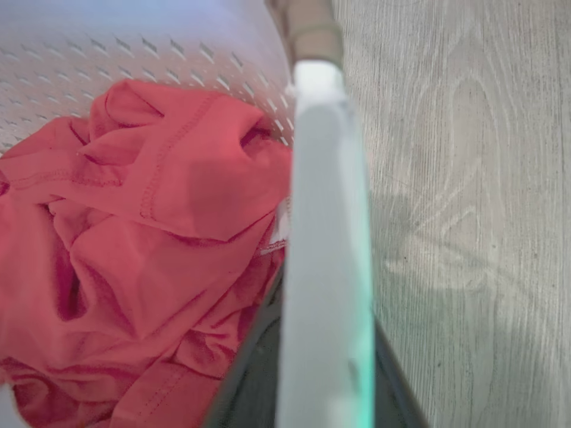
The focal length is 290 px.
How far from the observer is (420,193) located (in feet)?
0.791

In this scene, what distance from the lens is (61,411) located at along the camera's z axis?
0.177 meters

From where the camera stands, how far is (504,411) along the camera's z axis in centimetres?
20.1

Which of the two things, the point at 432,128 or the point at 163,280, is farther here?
the point at 432,128

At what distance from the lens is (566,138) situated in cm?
22.3

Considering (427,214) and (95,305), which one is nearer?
(95,305)

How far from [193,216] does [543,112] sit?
294mm

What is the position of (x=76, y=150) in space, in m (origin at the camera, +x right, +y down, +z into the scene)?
(-0.118, -0.036, 0.173)

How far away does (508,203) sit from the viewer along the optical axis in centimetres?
22.4

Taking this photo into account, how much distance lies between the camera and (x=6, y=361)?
0.182 metres

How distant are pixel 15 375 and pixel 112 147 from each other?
0.149 m

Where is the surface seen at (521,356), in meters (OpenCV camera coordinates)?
(0.180, 0.109, 0.204)

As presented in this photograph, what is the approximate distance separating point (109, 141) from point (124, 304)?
8.7cm

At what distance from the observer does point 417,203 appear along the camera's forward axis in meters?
0.241

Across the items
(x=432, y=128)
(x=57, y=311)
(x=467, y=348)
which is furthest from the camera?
(x=432, y=128)

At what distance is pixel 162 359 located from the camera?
16.6cm

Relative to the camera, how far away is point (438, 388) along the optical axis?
0.214 metres

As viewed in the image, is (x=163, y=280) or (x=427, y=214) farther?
(x=427, y=214)

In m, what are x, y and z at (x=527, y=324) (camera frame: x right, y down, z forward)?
(0.186, 0.085, 0.207)

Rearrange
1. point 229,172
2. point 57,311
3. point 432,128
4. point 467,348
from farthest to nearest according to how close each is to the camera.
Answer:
point 432,128 → point 467,348 → point 57,311 → point 229,172

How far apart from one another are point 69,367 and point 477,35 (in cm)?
40.1

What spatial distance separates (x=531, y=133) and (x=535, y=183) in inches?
1.77

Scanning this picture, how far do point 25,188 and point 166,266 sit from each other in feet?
0.334
